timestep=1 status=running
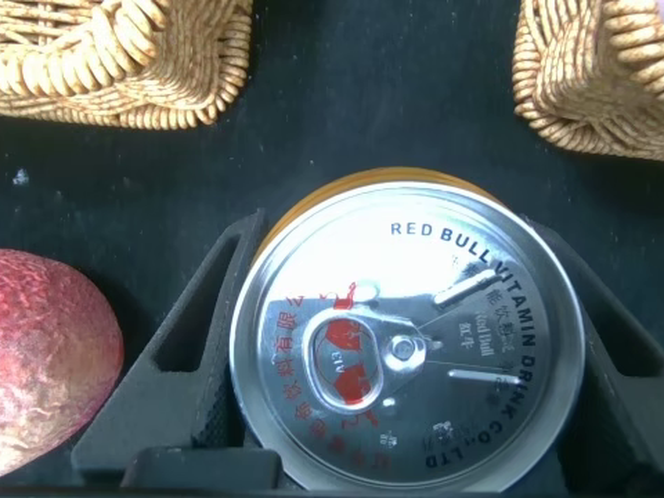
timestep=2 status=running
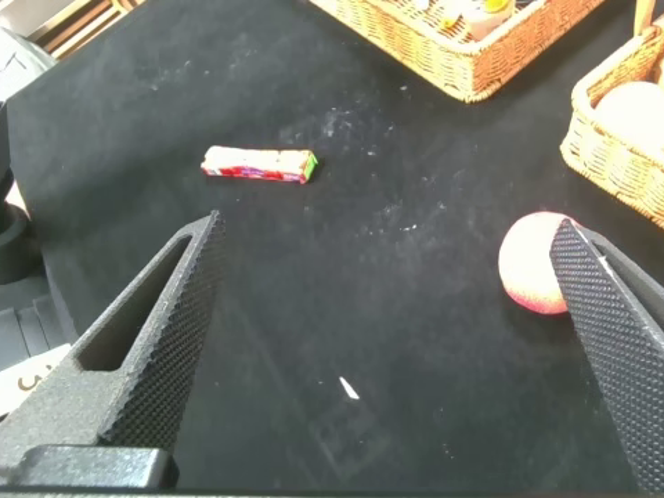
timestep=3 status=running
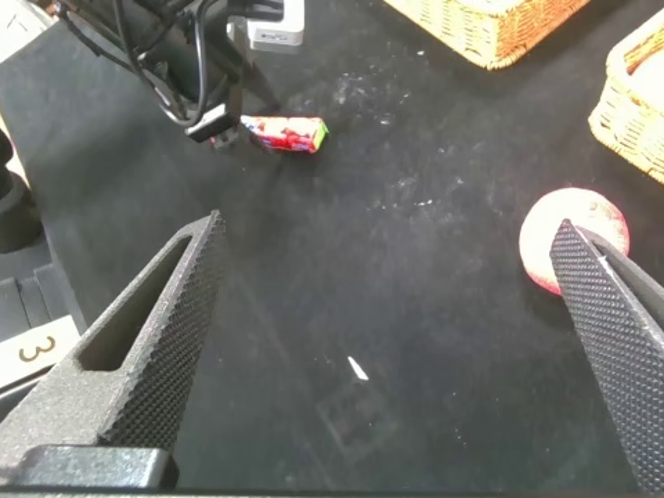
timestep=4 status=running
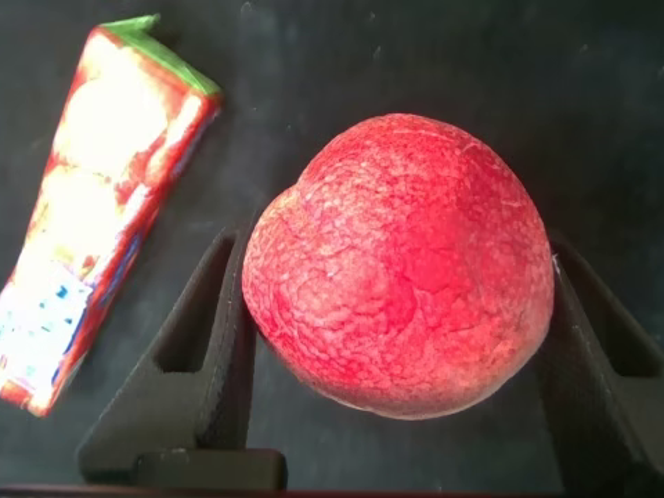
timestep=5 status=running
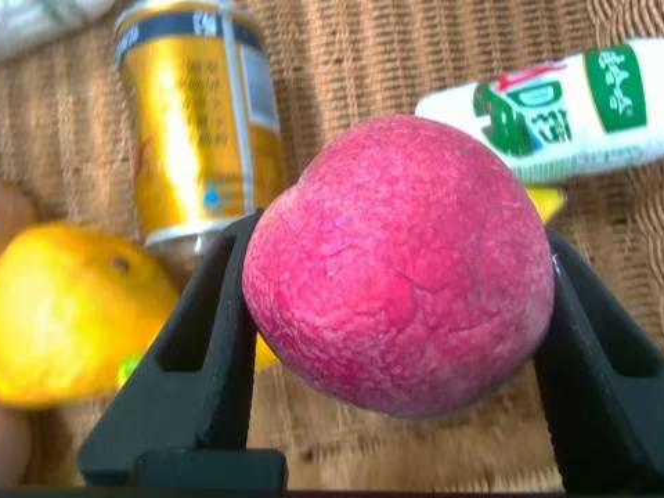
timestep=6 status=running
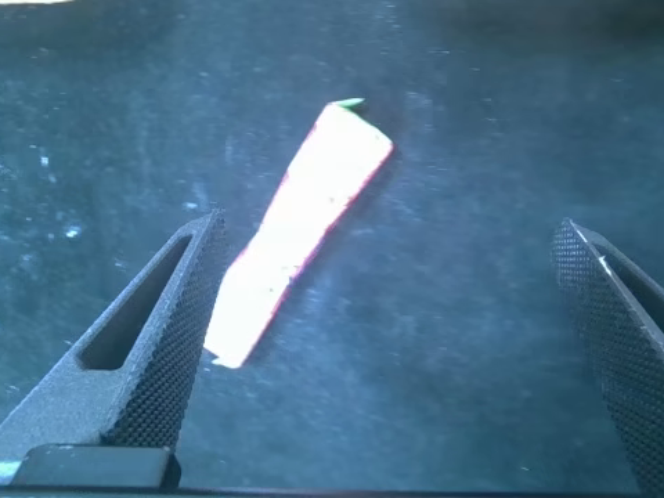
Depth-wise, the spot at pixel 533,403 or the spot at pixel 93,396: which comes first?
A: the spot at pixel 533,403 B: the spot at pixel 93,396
B: the spot at pixel 93,396
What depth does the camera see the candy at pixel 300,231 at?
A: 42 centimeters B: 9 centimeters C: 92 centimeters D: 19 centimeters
D: 19 centimeters
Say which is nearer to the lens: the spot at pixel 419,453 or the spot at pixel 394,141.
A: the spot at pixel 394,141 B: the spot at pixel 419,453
A: the spot at pixel 394,141
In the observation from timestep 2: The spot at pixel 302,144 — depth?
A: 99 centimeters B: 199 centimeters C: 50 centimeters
C: 50 centimeters
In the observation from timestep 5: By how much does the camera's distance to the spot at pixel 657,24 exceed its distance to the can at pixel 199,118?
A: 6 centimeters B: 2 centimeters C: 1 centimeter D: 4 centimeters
D: 4 centimeters
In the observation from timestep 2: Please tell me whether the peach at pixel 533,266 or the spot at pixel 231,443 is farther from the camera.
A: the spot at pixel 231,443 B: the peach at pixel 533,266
A: the spot at pixel 231,443
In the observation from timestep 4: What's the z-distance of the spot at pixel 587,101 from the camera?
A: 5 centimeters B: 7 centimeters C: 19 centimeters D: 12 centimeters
D: 12 centimeters
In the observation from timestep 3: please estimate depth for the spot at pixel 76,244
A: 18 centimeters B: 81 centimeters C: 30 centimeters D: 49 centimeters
D: 49 centimeters
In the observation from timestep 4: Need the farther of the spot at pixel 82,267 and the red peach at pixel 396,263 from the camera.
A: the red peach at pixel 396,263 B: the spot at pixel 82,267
B: the spot at pixel 82,267
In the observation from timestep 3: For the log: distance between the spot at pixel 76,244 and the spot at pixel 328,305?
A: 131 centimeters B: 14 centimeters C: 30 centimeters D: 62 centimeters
C: 30 centimeters
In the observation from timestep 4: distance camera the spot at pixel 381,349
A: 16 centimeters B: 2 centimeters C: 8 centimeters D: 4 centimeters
C: 8 centimeters
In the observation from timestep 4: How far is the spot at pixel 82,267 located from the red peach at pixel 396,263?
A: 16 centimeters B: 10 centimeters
B: 10 centimeters
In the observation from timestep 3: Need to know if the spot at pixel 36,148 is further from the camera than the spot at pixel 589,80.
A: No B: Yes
B: Yes
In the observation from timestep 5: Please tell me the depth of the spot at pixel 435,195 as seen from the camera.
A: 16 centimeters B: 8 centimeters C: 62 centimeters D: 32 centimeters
B: 8 centimeters
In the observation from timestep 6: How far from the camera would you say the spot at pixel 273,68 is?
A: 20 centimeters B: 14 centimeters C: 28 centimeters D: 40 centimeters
A: 20 centimeters
